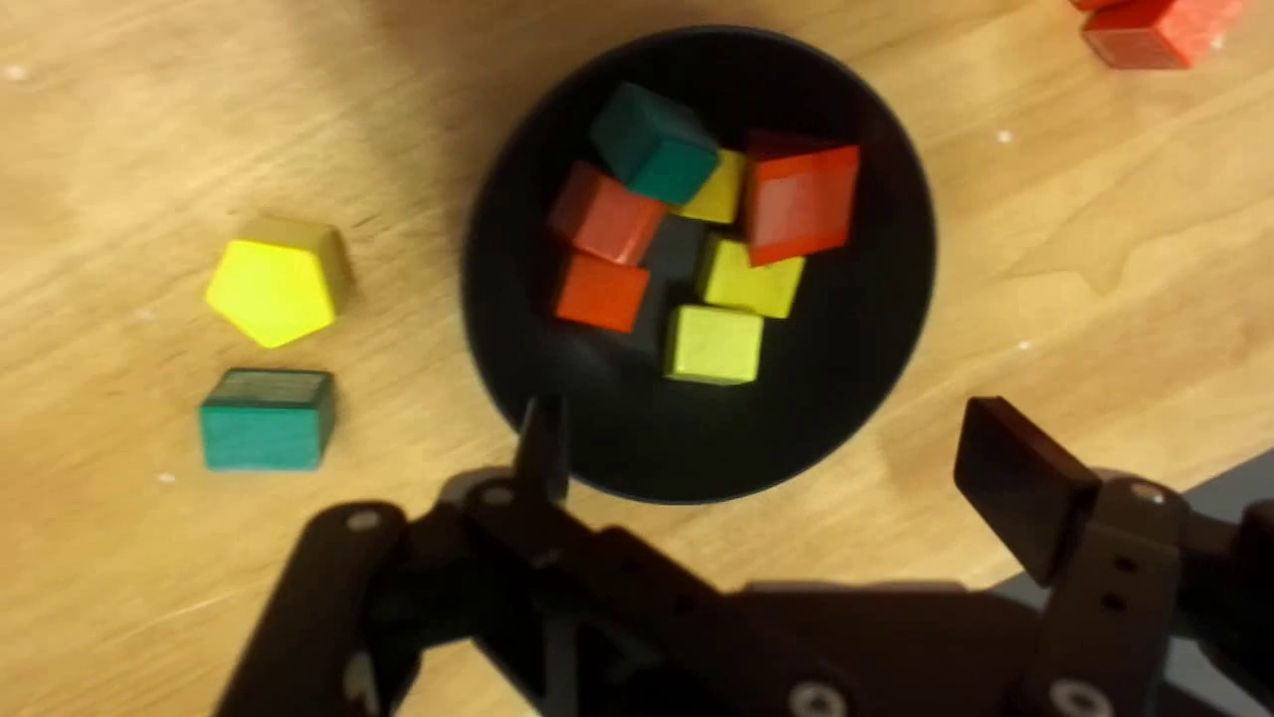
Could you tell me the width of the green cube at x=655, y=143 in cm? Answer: roughly 4.4 cm
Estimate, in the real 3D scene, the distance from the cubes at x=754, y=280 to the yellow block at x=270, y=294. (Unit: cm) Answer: It's about 17.9 cm.
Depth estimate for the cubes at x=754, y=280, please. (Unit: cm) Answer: Close to 29.6 cm.
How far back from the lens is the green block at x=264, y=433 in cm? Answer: It's about 27.1 cm away.
